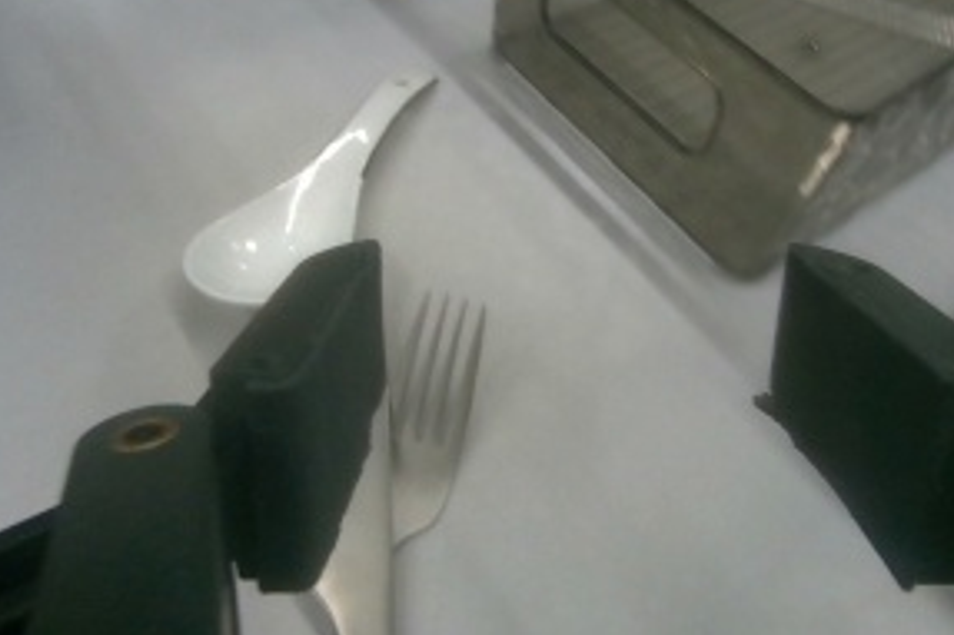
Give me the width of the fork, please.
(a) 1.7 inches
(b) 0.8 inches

b

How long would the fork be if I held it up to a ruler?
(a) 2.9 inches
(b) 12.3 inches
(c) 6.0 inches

a

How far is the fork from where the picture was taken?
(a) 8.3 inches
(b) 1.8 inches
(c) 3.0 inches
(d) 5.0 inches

a

